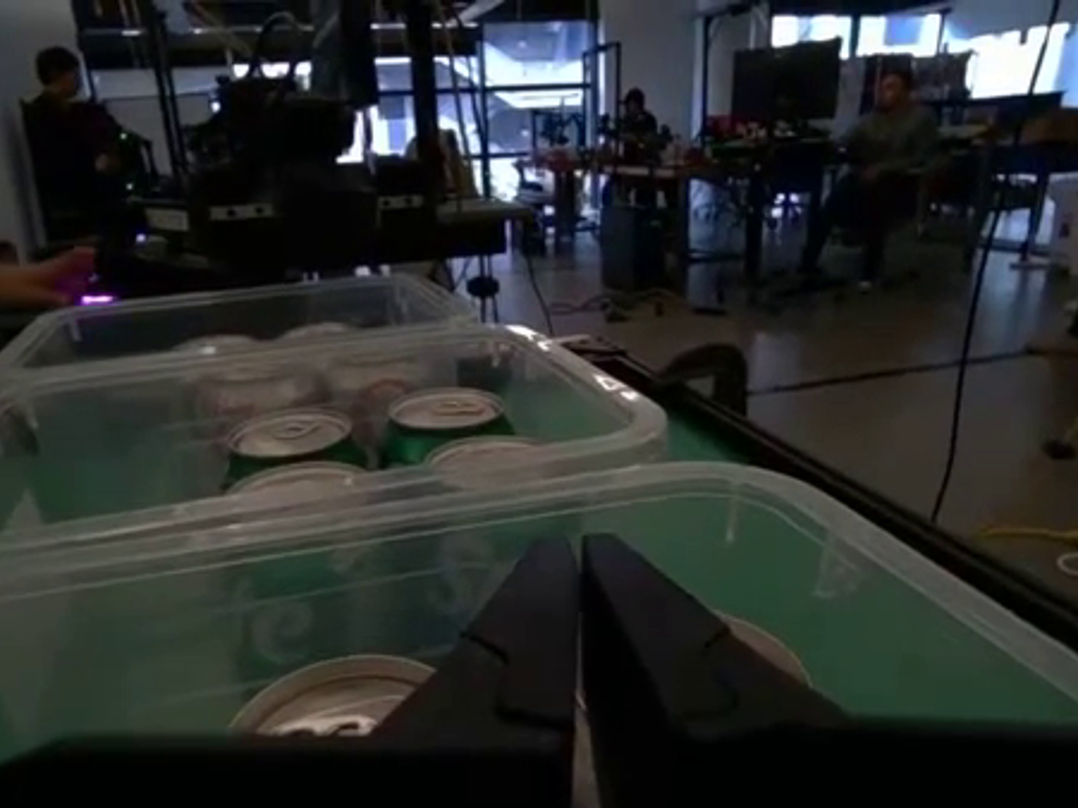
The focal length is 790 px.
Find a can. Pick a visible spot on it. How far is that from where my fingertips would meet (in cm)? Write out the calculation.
Where the fingertips would meet: pixel (557, 567), depth ≈ 10.9 cm
Can: pixel (441, 417), depth ≈ 34.3 cm
Ahead = object depth - fingertip depth = 34.3 - 10.9 = 23.4 cm
Right of the fingertips ≈ -2.8 cm
Down from the fingertips ≈ -2.6 cm
Straight-line distance = sqrt(ahead^2 + right^2 + down^2) = sqrt(23.4^2 + (-2.8)^2 + (-2.6)^2) = 23.7 cm
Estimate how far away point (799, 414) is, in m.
3.112
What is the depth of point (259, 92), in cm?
60.0
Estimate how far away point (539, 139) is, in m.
5.267
